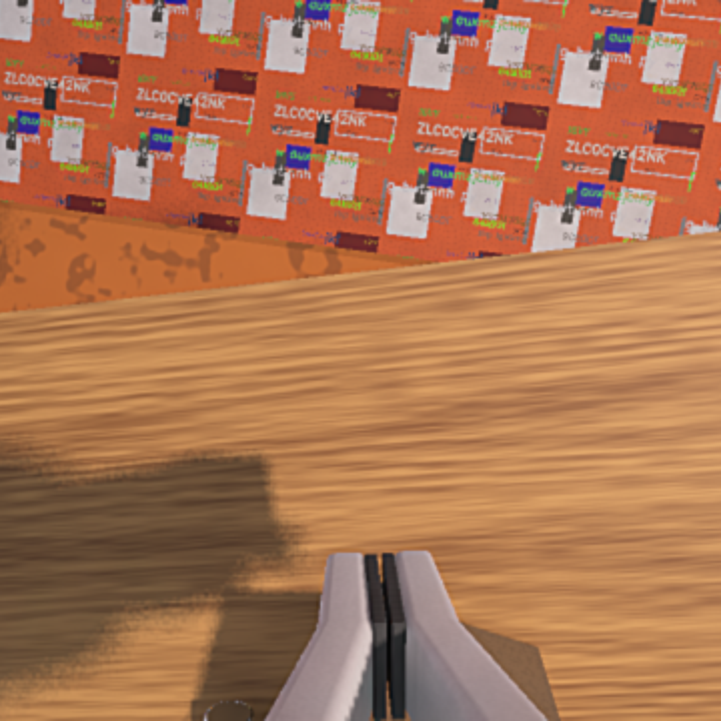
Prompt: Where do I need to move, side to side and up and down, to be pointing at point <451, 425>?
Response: right by 0.025 m, up by 0.008 m

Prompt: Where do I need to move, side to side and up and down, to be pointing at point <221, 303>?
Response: left by 0.039 m, up by 0.039 m

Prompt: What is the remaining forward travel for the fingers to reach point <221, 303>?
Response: 0.082 m

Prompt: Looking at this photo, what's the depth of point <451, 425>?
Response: 0.213 m

